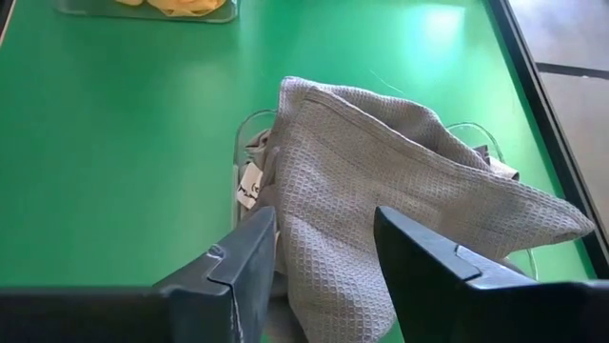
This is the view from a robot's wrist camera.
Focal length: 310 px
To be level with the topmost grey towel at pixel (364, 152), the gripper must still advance 126 millimetres.
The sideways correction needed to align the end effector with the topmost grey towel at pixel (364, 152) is 34 millimetres to the right.
